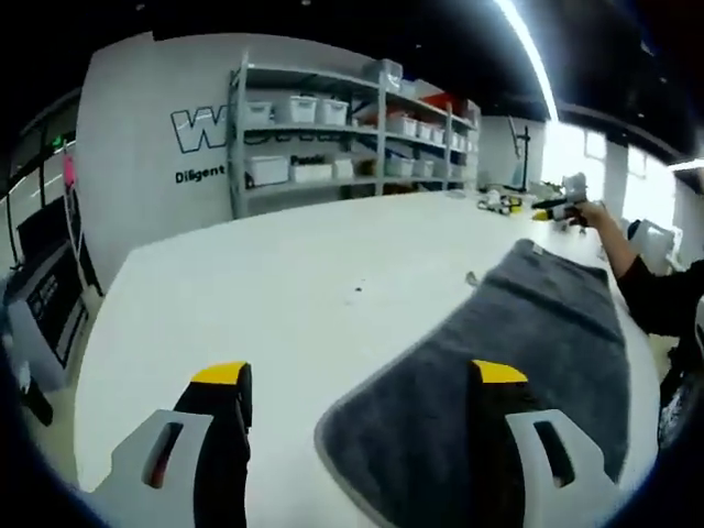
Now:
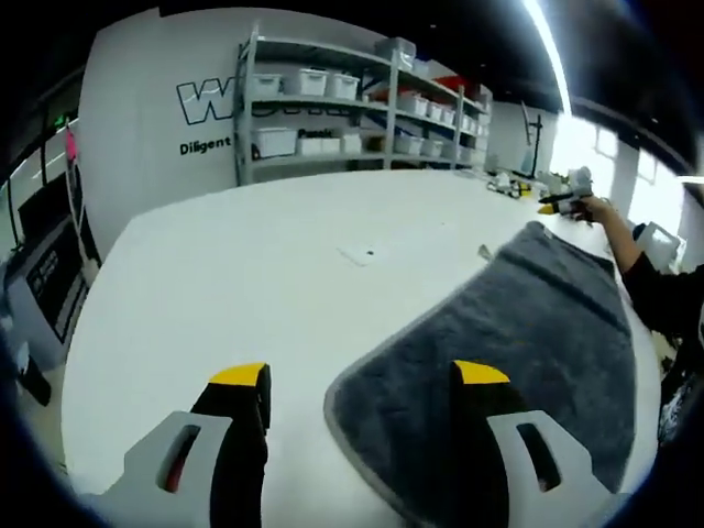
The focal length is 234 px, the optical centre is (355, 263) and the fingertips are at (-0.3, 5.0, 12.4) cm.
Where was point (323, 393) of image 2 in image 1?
[314, 426]
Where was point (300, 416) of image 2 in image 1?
[294, 447]
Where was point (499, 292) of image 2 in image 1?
[484, 320]
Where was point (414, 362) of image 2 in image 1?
[392, 397]
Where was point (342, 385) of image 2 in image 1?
[329, 419]
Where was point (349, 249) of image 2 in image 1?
[339, 285]
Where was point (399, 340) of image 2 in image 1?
[382, 376]
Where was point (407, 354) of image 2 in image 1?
[387, 390]
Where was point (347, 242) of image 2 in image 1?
[338, 275]
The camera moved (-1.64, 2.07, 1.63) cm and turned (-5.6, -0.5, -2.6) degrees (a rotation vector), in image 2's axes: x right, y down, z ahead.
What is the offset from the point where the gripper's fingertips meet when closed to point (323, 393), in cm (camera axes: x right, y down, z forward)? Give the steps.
In image 1: (314, 426)
Lens distortion: too large to triangulate
Depth ≈ 15.7 cm
Right of the camera ≈ -2.4 cm
Down from the camera ≈ 9.9 cm
Offset = (right, down, depth) − fingertips = (-2.4, 9.9, 15.7) − (-0.3, 5.0, 12.4) = (-2.1, 4.9, 3.3) cm
Between the fingers? no
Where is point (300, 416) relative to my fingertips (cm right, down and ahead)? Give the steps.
In image 1: (294, 447)
Lens distortion: too large to triangulate
Depth ≈ 13.8 cm
Right of the camera ≈ -3.9 cm
Down from the camera ≈ 10.9 cm
Offset = (right, down, depth) − fingertips = (-3.9, 10.9, 13.8) − (-0.3, 5.0, 12.4) = (-3.6, 5.9, 1.4) cm
Between the fingers? no
